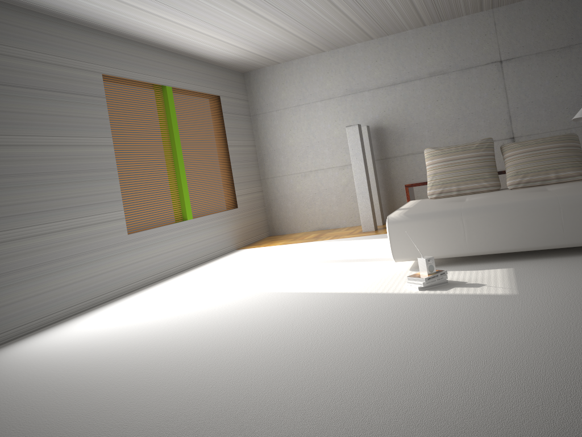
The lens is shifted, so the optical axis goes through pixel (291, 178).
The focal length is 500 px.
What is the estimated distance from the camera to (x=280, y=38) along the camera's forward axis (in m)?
7.67

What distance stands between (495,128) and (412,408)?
675cm

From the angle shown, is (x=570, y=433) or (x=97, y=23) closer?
(x=570, y=433)

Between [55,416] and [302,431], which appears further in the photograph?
[55,416]

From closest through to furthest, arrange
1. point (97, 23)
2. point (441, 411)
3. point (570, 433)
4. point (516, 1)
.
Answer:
point (570, 433) → point (441, 411) → point (97, 23) → point (516, 1)

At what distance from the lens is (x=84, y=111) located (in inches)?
221

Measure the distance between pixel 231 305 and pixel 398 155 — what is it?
5.01 m

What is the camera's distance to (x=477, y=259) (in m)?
4.65

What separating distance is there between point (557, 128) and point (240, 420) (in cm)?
717

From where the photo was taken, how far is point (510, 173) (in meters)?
5.44

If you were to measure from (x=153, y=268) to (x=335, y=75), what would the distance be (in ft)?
15.3

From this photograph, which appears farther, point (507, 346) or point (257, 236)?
point (257, 236)

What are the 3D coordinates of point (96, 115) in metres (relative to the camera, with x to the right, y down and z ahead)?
(-2.23, -0.72, 5.78)

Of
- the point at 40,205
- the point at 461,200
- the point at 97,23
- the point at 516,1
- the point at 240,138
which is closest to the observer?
the point at 40,205

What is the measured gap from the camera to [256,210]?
30.1ft

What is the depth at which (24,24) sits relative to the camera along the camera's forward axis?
198 inches

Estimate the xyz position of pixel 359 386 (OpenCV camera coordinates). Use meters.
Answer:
(0.32, 0.98, 2.36)

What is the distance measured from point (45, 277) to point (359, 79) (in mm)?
5927

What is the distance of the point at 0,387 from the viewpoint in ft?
10.5

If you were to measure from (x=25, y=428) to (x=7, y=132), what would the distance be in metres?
3.05

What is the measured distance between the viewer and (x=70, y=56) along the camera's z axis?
18.2 ft

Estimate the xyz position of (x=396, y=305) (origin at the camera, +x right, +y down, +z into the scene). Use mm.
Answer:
(752, 909, 3582)

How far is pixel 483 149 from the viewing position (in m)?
5.74
